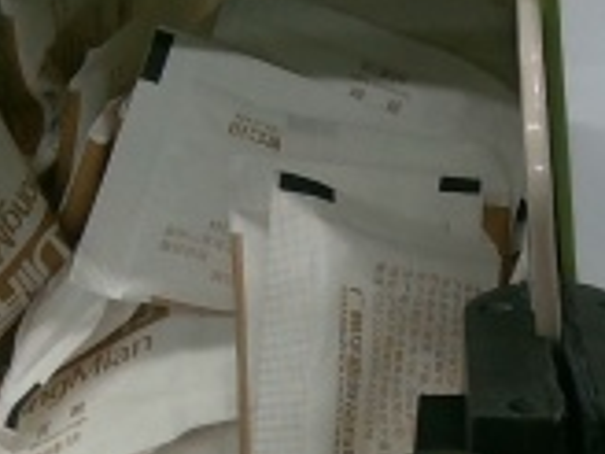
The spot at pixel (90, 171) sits 18 centimetres from the camera.
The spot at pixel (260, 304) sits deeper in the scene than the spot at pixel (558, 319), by 3 centimetres.
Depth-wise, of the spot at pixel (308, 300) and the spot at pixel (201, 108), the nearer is the spot at pixel (308, 300).
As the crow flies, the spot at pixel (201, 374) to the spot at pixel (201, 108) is 5 centimetres.
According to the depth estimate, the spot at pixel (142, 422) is 14 centimetres from the camera.
